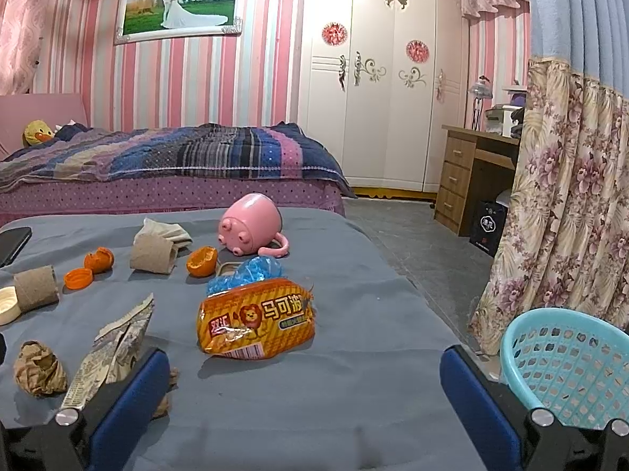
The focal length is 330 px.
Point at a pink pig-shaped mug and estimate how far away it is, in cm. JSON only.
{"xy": [250, 225], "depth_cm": 43.5}
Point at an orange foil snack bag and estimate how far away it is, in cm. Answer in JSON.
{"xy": [262, 319], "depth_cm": 27.5}
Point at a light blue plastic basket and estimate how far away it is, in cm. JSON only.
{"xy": [566, 362], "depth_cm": 33.2}
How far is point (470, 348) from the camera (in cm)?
102.2
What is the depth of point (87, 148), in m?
1.461
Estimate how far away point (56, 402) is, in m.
0.186
